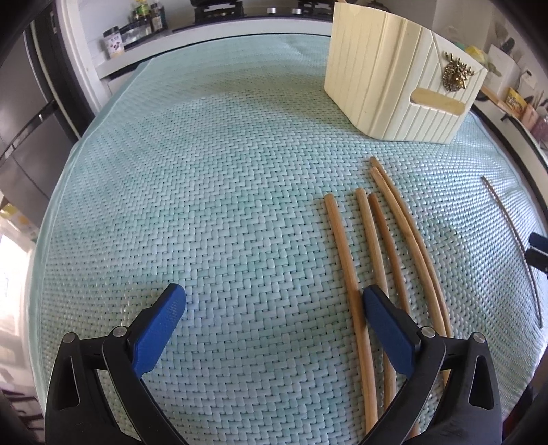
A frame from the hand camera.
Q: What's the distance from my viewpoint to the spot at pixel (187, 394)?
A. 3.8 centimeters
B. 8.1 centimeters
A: B
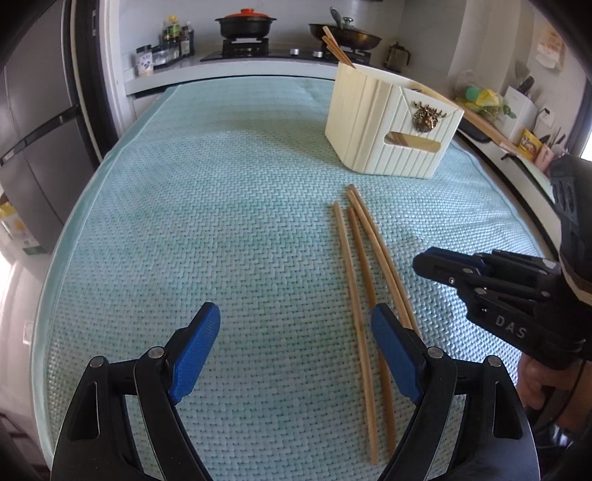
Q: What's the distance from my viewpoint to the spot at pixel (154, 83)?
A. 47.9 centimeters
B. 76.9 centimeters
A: A
